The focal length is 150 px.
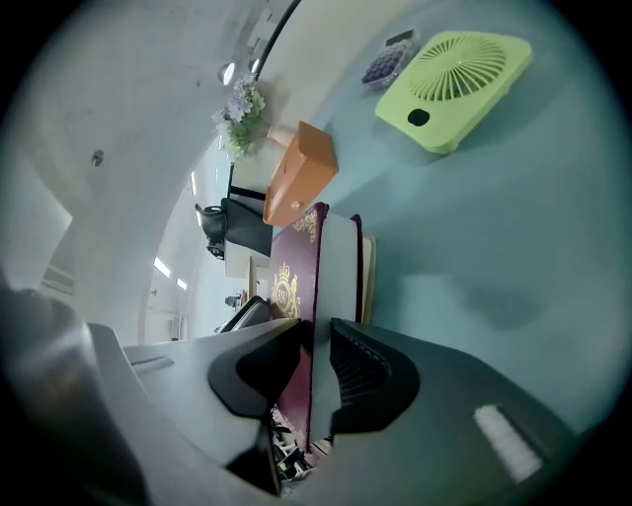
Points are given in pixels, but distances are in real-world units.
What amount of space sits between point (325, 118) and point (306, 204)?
283mm

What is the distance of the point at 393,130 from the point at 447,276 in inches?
7.51

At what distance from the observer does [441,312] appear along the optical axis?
0.311 ft

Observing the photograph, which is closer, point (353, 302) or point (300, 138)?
point (353, 302)

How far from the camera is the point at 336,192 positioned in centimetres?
25.8

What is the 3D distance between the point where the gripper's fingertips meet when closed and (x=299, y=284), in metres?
0.025

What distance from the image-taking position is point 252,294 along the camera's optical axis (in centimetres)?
115.7

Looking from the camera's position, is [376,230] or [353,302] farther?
[376,230]

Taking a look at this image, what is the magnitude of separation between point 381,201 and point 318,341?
164mm

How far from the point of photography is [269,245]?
0.892 meters

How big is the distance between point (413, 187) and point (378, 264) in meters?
0.092

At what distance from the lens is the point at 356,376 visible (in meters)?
0.067

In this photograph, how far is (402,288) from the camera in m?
0.132

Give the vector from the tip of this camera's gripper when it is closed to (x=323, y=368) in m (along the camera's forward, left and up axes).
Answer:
(-0.011, -0.012, -0.042)

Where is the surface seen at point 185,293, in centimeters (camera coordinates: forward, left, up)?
(401.5, 456.3, -165.1)

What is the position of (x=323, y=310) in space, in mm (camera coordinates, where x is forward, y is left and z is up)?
(102, -5, -47)

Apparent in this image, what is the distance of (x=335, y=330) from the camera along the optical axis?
92 millimetres

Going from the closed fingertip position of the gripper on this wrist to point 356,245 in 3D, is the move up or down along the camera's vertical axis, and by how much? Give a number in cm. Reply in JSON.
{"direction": "up", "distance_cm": 5.3}

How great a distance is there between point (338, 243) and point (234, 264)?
1.716 m

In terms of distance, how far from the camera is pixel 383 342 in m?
0.062

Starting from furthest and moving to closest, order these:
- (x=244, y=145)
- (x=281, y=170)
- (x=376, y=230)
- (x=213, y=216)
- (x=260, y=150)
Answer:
(x=213, y=216), (x=260, y=150), (x=244, y=145), (x=281, y=170), (x=376, y=230)

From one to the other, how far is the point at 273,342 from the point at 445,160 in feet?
0.658

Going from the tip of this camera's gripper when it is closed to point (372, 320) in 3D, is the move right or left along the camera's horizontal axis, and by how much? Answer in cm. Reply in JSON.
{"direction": "right", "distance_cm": 7.0}

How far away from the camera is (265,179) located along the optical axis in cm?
68.0

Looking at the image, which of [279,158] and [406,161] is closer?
[406,161]

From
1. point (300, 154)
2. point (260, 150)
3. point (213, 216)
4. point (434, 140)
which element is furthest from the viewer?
point (213, 216)

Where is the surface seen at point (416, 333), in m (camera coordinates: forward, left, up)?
(0.109, -0.090, -0.080)
